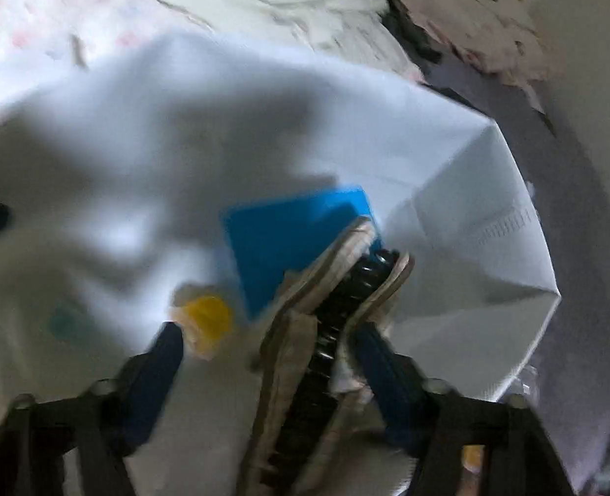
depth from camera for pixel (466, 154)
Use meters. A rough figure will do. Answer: It's about 0.16 metres away.
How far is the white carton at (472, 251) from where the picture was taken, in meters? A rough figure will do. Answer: 0.17 metres or so.
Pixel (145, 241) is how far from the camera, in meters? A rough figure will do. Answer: About 0.20 metres.
